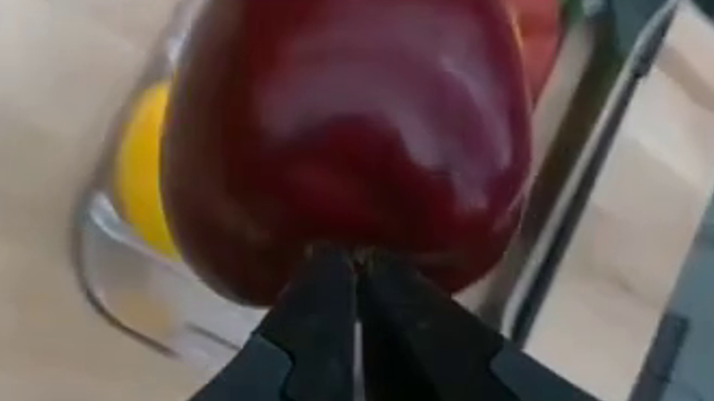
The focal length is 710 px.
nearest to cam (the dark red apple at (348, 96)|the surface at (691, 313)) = the dark red apple at (348, 96)
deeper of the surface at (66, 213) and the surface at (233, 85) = the surface at (66, 213)
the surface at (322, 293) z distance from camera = 9 cm
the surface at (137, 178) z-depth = 25 cm
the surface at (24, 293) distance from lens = 27 cm
